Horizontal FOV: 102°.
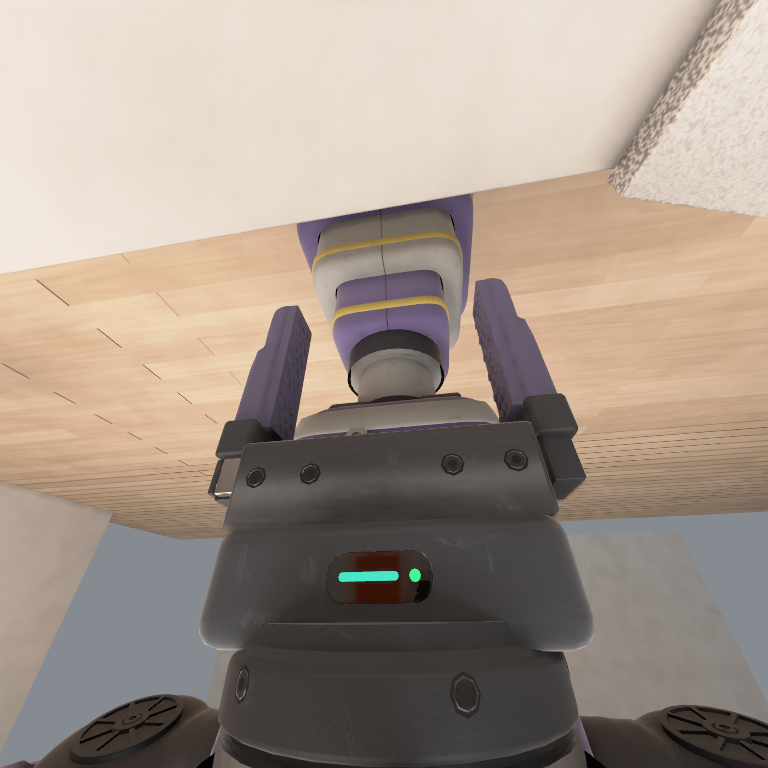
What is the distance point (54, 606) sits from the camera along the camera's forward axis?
3018 mm

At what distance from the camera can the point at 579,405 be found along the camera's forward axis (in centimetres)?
184.5

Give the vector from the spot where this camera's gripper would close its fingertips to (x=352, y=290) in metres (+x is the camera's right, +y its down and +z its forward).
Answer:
(-0.041, -0.087, 0.265)

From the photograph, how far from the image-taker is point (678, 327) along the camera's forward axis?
52.41 inches

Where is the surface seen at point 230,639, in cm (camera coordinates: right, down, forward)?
(-2.7, 4.5, 5.4)

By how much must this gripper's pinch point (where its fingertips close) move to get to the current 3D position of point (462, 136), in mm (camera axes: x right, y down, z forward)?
(39, -96, 32)

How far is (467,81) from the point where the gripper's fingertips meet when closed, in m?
0.115

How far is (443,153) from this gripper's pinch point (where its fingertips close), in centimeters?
10.3

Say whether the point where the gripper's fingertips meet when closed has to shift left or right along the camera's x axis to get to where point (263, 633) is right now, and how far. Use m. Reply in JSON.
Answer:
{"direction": "left", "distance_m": 0.022}

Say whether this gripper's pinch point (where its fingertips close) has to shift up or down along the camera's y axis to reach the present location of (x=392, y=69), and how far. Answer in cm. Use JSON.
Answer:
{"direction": "up", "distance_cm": 11.0}

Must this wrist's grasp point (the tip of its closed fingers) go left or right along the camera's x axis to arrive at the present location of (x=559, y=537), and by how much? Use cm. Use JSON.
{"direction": "right", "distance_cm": 3.0}

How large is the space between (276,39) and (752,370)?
2424 millimetres

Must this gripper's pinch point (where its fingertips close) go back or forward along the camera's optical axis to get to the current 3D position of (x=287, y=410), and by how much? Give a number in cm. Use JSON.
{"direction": "back", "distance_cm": 2.2}

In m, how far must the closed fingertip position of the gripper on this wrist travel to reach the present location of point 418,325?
0.231

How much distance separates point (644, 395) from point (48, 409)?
342.4 centimetres

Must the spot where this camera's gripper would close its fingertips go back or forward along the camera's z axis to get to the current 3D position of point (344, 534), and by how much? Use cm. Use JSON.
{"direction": "back", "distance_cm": 6.6}

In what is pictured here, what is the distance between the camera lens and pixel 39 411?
1806 mm

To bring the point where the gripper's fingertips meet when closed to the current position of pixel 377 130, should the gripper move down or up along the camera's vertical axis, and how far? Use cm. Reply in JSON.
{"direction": "up", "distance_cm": 9.7}

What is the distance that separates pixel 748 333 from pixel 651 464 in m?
1.721

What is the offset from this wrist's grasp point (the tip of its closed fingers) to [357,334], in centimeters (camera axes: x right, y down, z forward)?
(-3.2, -2.7, 23.5)
